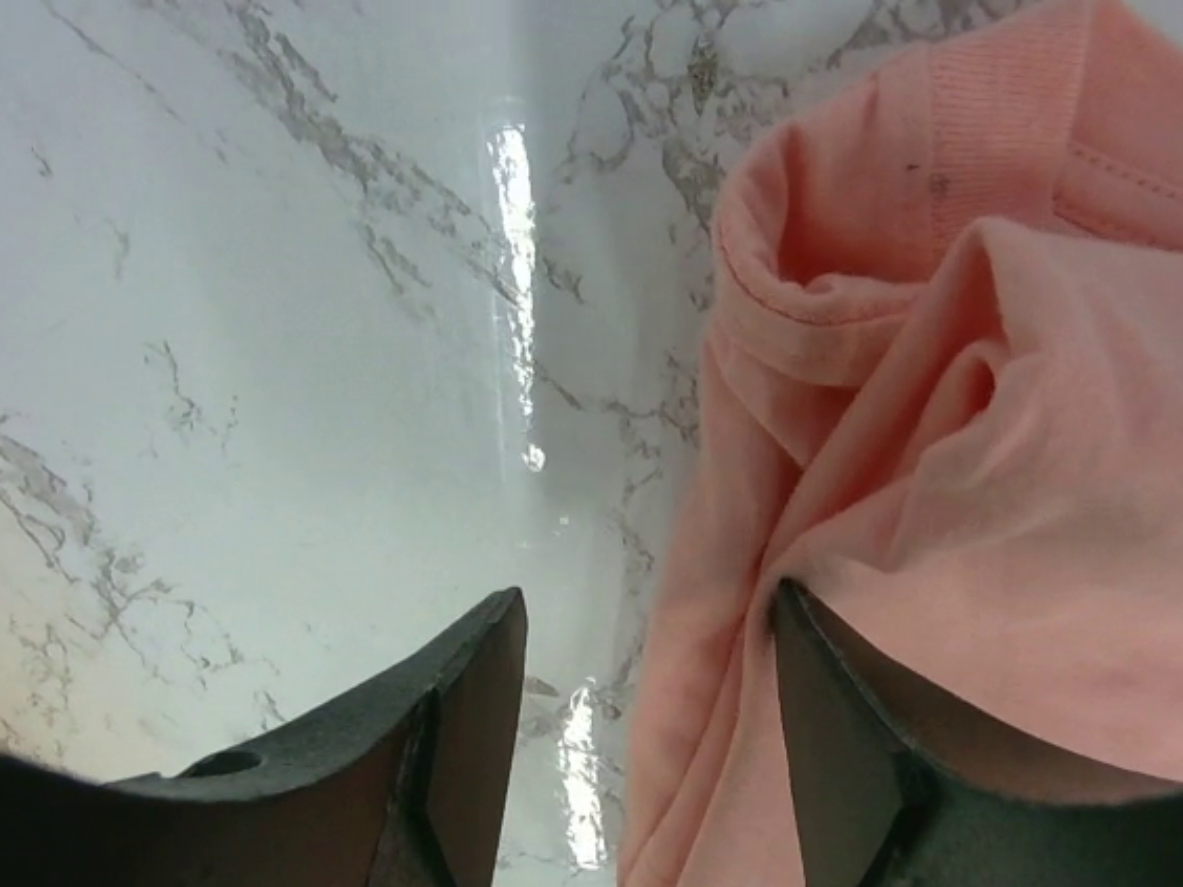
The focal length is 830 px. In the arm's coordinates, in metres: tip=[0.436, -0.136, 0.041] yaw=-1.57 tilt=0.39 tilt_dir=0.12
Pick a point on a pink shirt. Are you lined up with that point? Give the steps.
Pink shirt: at (1009, 365)
Going straight down, the gripper lands at: (653, 536)
Error right in the picture ≈ 0.054 m
Error up in the picture ≈ 0.049 m
Picture right, in the arm's axes = (cos(yaw), sin(yaw)) = (cos(-1.57), sin(-1.57)) = (0.001, -1.000)
Picture up, in the arm's axes = (-sin(yaw), cos(yaw)) = (1.000, 0.001)
Move = error right × picture right + error up × picture up = 0.054 × (0.001, -1.000) + 0.049 × (1.000, 0.001) = (0.049, -0.054) m
Target = tip + move = (0.436, -0.136) + (0.049, -0.054) = (0.485, -0.190) m
Length of the move = √(0.049² + (-0.054)²) = 0.073 m
Lined up (within 0.02 m)? 0.073 ≥ 0.02, so no
